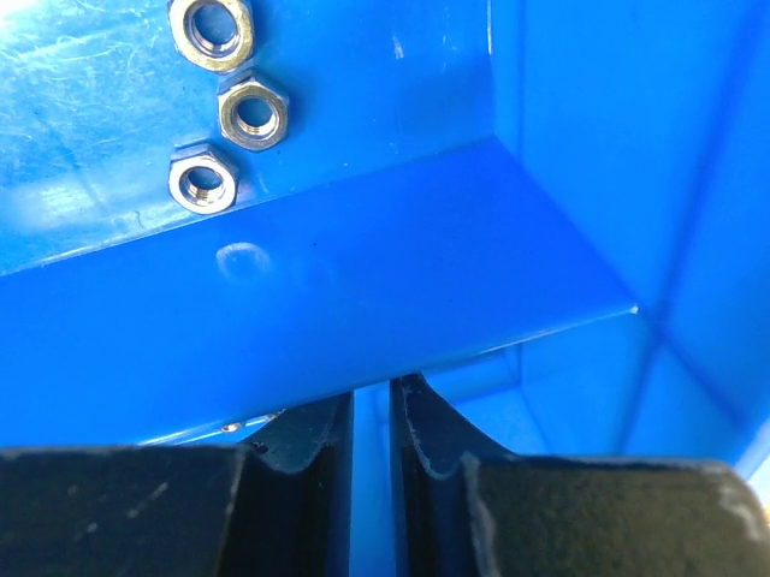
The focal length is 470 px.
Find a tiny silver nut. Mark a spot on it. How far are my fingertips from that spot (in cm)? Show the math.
Where the fingertips would meet: pixel (373, 356), depth ≈ 14.9 cm
Tiny silver nut: pixel (244, 87), depth ≈ 9.1 cm
Ahead = object depth - fingertip depth = 9.1 - 14.9 = -5.8 cm
Right of the fingertips ≈ -2.3 cm
Down from the fingertips ≈ -6.0 cm
Distance = sqrt(ahead^2 + right^2 + down^2) = sqrt((-5.8)^2 + (-2.3)^2 + (-6.0)^2) = 8.7 cm
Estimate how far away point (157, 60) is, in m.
0.09
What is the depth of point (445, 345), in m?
0.08
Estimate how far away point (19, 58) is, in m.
0.09
